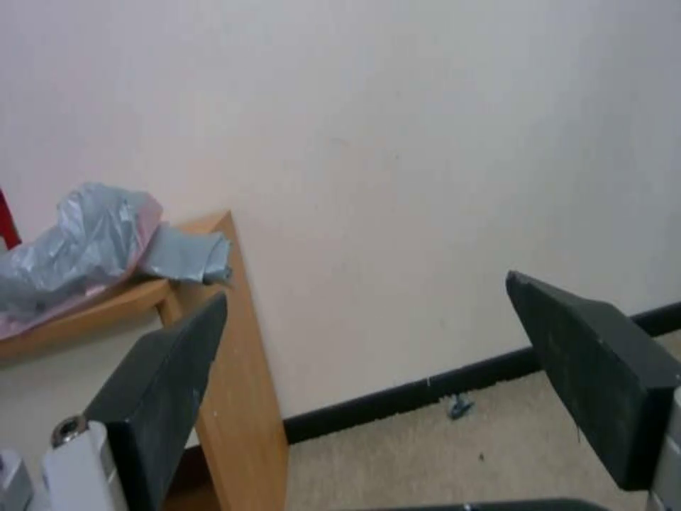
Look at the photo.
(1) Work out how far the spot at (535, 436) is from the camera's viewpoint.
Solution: approximately 0.690 metres
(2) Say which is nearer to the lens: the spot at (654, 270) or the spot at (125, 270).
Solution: the spot at (125, 270)
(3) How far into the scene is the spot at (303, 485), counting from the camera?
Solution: approximately 0.725 metres
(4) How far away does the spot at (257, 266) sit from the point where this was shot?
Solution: approximately 0.726 metres
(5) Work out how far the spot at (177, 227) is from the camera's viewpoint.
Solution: approximately 0.684 metres
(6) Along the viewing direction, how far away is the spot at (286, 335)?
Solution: approximately 0.769 metres
